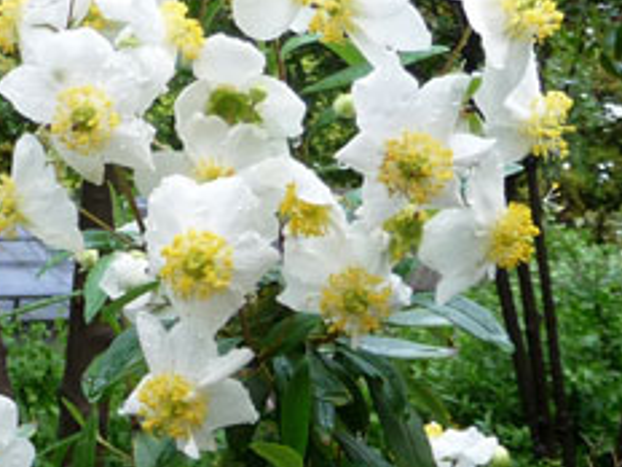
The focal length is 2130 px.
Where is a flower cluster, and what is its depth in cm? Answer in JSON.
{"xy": [253, 122], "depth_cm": 77.1}
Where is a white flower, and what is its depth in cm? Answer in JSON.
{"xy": [84, 100], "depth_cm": 75.5}
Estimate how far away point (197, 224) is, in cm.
74.5
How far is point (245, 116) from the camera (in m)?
0.772
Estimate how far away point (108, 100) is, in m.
0.758
